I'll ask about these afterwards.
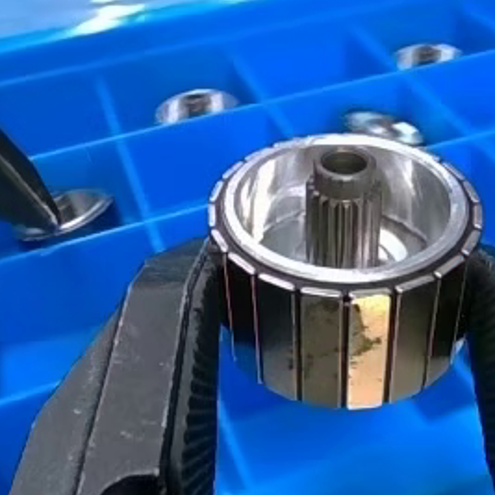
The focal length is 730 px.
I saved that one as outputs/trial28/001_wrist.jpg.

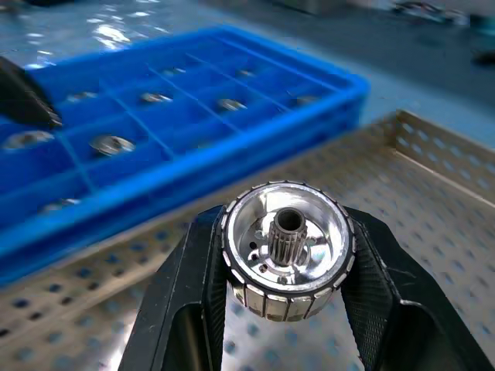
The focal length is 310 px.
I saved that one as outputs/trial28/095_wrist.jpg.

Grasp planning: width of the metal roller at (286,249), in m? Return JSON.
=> {"value_m": 0.031}
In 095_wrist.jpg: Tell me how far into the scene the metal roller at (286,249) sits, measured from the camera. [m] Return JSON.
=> {"value_m": 0.073}
